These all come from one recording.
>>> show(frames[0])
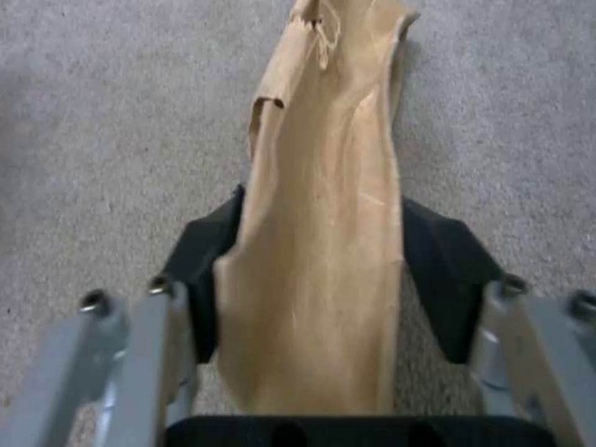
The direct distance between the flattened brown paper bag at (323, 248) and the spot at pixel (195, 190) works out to nine centimetres.
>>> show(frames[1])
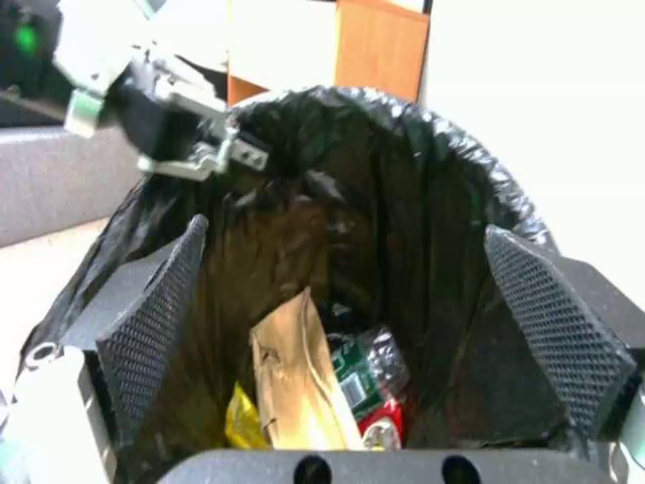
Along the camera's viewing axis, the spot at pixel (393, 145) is twenty-two centimetres out.
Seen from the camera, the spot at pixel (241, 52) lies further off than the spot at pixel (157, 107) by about sixty centimetres.
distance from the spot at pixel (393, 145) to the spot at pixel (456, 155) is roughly four centimetres
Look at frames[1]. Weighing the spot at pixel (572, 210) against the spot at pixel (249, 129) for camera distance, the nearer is the spot at pixel (249, 129).
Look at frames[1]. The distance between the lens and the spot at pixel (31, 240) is sixty-eight centimetres.
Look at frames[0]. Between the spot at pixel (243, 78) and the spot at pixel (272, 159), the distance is eleven centimetres.
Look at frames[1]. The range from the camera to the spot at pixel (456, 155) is nineteen centimetres.
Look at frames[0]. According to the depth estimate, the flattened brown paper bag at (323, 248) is thirteen centimetres from the camera.
